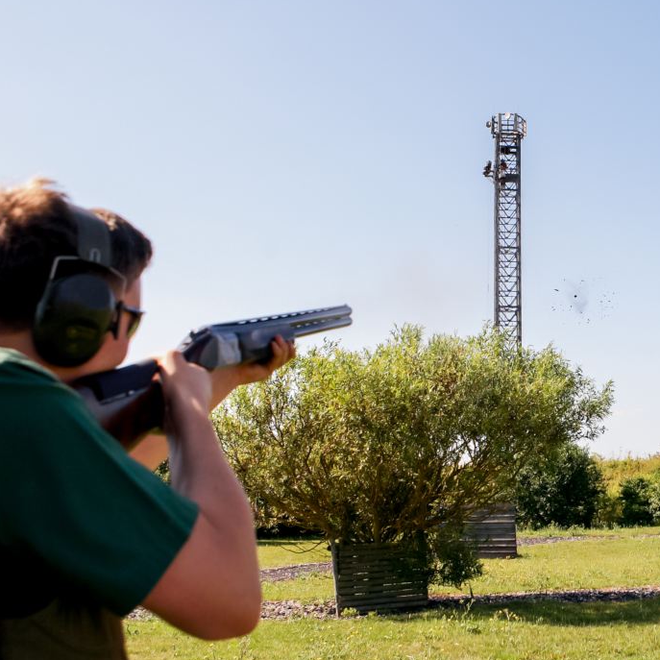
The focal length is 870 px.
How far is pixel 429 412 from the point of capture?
1706 cm

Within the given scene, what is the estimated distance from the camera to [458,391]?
17.2 meters

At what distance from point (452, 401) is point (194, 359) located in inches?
588

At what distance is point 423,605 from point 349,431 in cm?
388

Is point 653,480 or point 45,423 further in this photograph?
point 653,480

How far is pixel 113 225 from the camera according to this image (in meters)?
2.02

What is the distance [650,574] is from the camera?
2257cm

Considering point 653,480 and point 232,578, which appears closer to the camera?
point 232,578

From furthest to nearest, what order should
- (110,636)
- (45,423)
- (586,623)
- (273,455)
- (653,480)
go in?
(653,480), (273,455), (586,623), (110,636), (45,423)

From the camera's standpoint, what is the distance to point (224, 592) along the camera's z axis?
153cm

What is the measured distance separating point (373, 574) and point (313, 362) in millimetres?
4459

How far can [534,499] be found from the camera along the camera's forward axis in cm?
4350

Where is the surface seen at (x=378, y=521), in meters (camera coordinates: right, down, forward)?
(0.98, 3.90, 17.82)

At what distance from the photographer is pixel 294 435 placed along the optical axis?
17.6 m

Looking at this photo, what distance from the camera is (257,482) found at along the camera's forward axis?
58.8 ft

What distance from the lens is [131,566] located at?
146 centimetres

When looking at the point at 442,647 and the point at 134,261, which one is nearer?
the point at 134,261

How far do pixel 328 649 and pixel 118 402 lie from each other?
11.2 metres

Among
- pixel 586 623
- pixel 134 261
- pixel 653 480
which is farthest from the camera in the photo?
pixel 653 480

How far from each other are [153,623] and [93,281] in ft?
57.1

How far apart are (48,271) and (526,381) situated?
1694 cm

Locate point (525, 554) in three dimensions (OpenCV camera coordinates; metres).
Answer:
(6.76, 7.79, 30.27)

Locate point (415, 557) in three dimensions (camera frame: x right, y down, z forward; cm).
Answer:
(173, 459, 1763)
